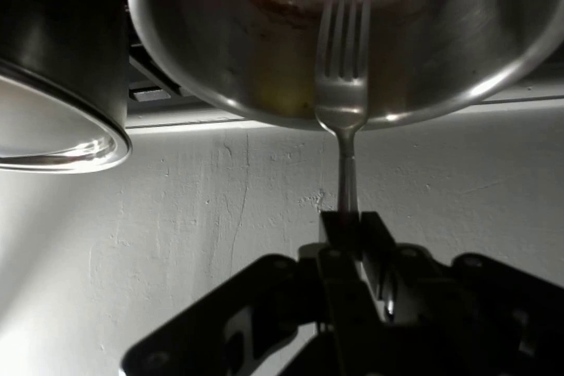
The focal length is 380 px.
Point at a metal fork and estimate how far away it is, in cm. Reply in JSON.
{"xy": [340, 69], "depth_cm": 18.1}
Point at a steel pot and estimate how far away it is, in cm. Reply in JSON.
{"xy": [454, 47], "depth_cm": 18.5}
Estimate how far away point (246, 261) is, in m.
0.425
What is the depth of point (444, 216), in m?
0.375
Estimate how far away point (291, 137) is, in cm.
44.5
